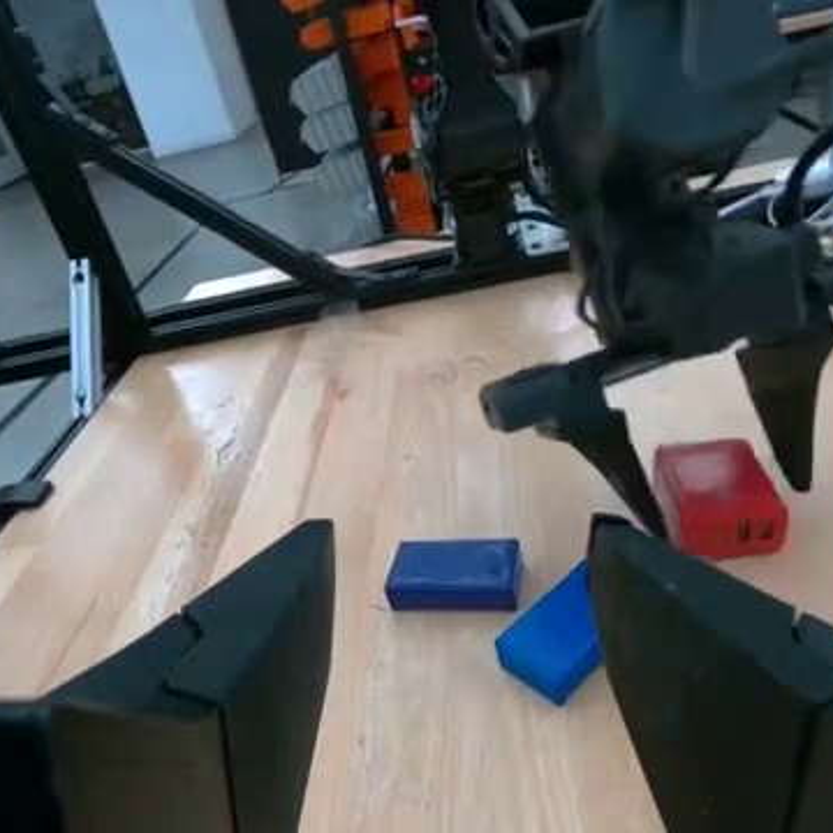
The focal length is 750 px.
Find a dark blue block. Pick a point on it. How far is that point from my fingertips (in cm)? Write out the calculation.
Where the fingertips would meet: pixel (459, 550), depth ≈ 10.9 cm
Dark blue block: pixel (447, 575), depth ≈ 35.4 cm
Forward = object depth - fingertip depth = 35.4 - 10.9 = 24.5 cm
Right of the fingertips ≈ 1.8 cm
Down from the fingertips ≈ 5.3 cm
Total distance = √(forward² + right² + down²) = √(24.5² + 1.8² + 5.3²) = 25.1 cm
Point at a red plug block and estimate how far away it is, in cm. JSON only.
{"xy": [720, 500], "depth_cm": 33.4}
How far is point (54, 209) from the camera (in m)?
0.669
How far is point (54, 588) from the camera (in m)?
0.449
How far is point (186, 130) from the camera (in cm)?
504.1
